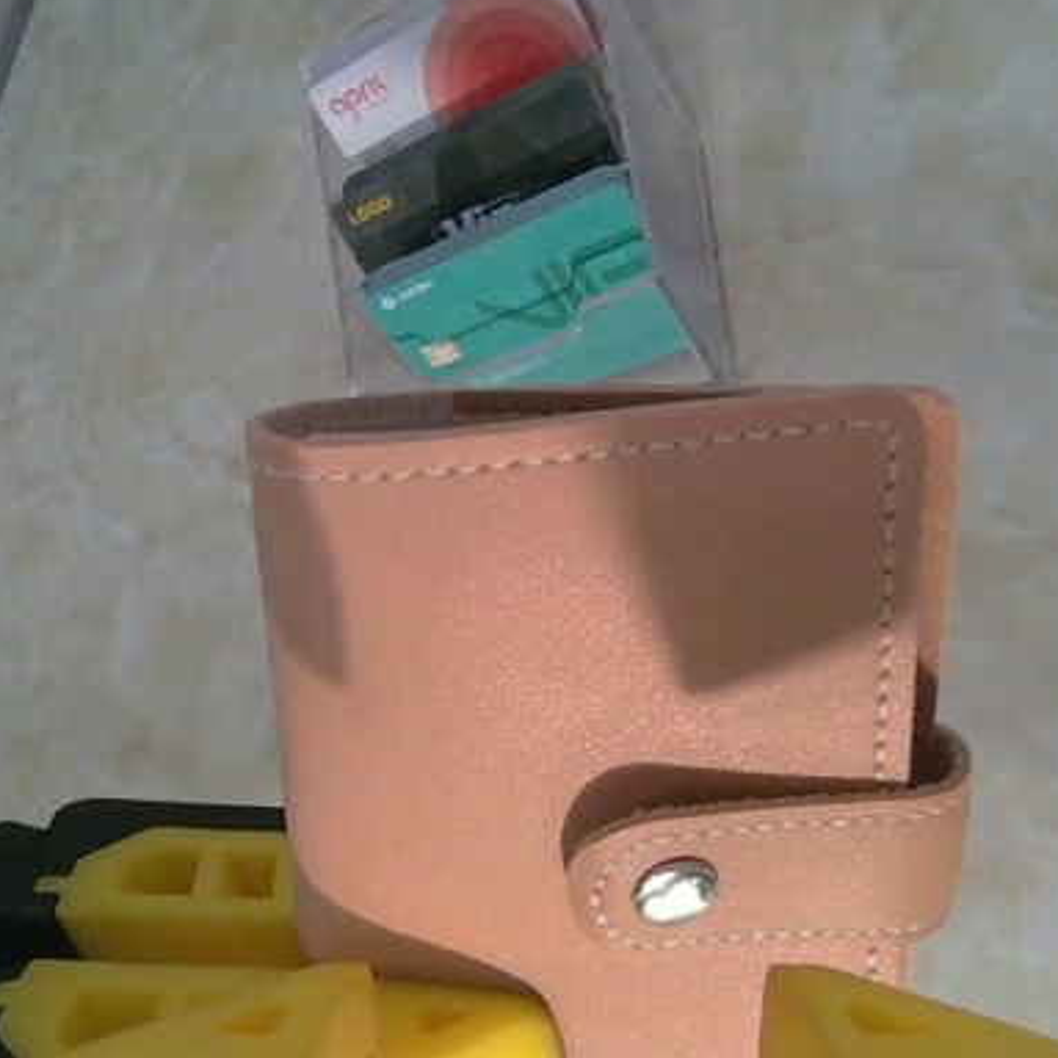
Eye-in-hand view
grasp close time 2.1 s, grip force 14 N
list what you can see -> A pinkish-tan wallet, a clear holder with several cards in it, and yellow and black gripper fingers on a marbled surface.
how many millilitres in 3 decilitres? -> 300 millilitres
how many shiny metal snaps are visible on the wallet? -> There is one metal snap visible.
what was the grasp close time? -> 2.1 s
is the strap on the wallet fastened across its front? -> Yes, the strap is folded over the front.
